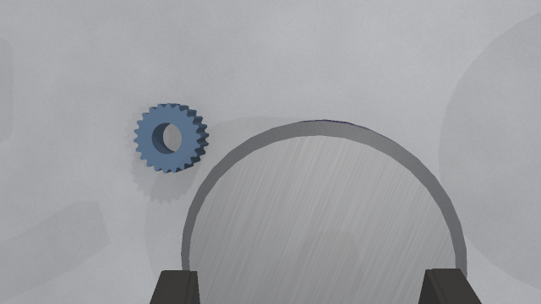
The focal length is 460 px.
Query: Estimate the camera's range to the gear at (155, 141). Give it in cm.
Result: 16.7 cm
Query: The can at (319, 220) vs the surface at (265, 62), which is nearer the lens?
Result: The can at (319, 220)
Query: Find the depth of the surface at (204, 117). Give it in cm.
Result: 17.1 cm
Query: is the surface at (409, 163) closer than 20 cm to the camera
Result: Yes
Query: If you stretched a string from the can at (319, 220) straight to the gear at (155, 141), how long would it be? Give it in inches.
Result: 2.8 in
